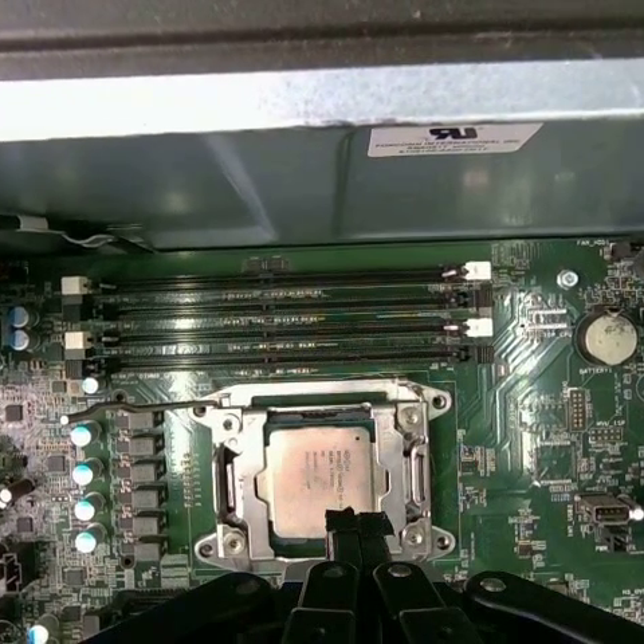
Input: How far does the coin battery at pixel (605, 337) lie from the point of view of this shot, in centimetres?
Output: 20.2 centimetres.
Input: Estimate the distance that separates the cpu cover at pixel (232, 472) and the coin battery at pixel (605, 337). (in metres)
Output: I get 0.153 metres.
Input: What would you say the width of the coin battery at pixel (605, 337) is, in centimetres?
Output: That'd be about 2.4 centimetres.
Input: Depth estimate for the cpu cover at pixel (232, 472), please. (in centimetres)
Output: Roughly 20.4 centimetres.
